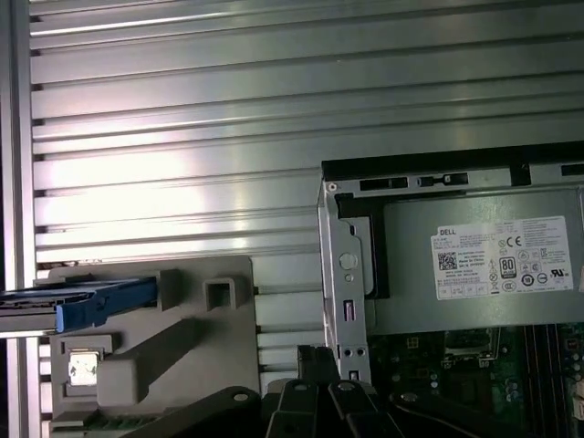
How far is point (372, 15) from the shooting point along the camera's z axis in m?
0.381

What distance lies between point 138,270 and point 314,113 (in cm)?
24.8

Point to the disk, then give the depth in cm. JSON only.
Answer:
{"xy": [96, 302], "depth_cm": 24.3}

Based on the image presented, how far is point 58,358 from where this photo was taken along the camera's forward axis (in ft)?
1.215

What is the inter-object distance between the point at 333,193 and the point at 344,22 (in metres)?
0.268

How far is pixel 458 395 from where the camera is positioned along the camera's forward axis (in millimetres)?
337

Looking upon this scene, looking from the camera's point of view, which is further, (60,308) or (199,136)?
(199,136)

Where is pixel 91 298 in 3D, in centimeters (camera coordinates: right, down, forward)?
(-13.4, 5.0, 23.9)

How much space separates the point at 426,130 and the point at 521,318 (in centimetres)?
22.5

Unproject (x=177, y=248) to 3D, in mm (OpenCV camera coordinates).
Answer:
(-121, 26, 381)

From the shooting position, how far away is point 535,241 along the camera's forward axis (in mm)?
206

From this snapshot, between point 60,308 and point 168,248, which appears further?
point 168,248

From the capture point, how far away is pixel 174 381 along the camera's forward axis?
1.195ft

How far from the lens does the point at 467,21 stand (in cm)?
37.5

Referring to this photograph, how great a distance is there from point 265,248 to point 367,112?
177 mm

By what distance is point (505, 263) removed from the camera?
0.207 meters

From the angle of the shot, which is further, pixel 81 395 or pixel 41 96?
pixel 41 96

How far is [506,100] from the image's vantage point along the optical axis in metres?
0.369
